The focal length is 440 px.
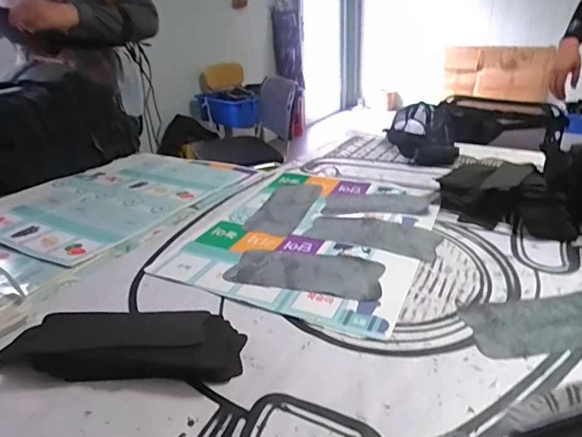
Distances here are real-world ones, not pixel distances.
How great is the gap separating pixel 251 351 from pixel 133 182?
66.3 cm

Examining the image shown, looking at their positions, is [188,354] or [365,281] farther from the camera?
[365,281]

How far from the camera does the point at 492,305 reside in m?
0.58

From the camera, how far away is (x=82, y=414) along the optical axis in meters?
0.46

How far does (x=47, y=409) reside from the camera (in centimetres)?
47.3

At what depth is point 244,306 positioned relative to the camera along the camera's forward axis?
609 millimetres

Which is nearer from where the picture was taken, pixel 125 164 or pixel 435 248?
pixel 435 248

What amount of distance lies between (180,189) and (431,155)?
1.994 feet

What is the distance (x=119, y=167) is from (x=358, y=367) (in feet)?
3.19

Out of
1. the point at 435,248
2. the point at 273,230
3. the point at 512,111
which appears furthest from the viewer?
the point at 512,111

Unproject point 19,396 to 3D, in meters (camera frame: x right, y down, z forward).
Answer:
(-0.294, 0.193, 0.497)

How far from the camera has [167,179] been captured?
3.523 feet

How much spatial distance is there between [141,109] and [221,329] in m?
1.20

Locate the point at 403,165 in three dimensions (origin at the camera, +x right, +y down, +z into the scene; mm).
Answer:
(288, -134, 1103)

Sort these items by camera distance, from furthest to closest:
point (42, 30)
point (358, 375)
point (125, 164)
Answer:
point (125, 164), point (42, 30), point (358, 375)

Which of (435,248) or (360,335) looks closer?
(360,335)

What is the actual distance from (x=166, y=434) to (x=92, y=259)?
413mm

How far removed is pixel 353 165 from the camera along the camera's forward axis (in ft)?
3.60

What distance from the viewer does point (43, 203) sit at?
0.97 meters

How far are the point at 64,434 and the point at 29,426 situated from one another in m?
0.05

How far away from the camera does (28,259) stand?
2.556 feet

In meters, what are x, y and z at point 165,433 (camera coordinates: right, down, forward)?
(-0.119, 0.206, 0.431)

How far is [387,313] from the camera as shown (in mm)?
564
